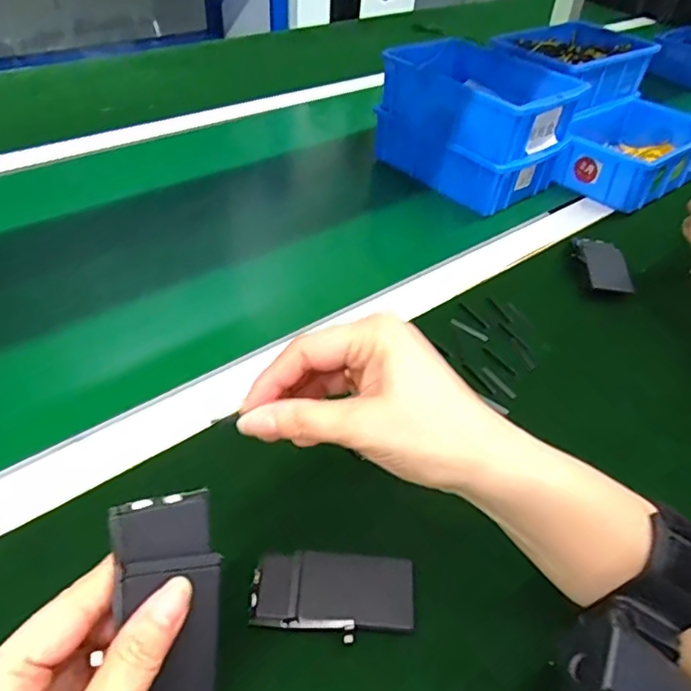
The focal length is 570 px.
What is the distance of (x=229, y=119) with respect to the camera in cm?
71.6

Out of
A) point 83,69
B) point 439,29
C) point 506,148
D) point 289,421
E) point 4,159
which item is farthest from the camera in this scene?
point 439,29

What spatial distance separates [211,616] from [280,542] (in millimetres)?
87

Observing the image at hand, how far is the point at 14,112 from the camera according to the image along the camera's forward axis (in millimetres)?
752

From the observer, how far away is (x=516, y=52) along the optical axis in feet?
2.330

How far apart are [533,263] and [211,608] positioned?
45.3cm

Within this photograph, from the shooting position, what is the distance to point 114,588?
218mm

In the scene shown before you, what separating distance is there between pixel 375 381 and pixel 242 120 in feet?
1.879

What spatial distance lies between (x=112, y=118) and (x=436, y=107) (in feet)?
1.508

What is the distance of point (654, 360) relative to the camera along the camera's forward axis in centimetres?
49.3

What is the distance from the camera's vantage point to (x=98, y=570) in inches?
8.79

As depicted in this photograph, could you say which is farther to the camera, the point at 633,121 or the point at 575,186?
the point at 633,121

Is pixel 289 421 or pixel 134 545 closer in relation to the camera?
pixel 134 545

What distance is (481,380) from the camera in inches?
17.49

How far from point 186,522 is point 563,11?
4.853 ft

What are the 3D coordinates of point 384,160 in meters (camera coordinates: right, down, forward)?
(0.049, -0.233, 0.718)

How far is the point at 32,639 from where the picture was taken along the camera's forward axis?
7.78 inches

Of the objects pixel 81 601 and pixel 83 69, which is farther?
pixel 83 69

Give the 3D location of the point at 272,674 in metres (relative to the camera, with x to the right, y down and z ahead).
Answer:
(-0.035, 0.158, 0.274)

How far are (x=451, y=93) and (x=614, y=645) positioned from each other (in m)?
0.544

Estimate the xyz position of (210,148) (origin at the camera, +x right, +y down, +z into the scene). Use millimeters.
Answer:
(-172, -250, 726)

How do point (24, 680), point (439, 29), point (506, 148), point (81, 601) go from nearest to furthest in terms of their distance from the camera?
point (24, 680) < point (81, 601) < point (506, 148) < point (439, 29)

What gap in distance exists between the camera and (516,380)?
1.481 feet
